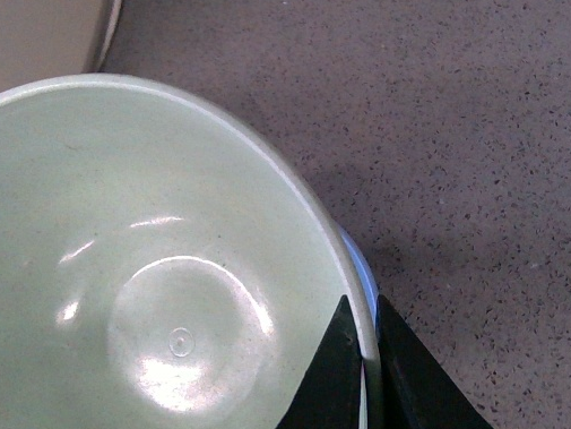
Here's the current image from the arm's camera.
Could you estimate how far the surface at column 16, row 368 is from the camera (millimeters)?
Roughly 144 mm from the viewpoint.
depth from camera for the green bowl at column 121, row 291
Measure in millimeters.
I'd say 152 mm.
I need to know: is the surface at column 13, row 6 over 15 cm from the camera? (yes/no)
Yes.
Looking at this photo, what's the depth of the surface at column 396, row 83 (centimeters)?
The depth is 26.6 cm.
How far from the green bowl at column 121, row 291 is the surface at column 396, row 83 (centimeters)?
It comes to 19.6 cm.
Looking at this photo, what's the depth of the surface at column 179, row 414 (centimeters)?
The depth is 14.4 cm.
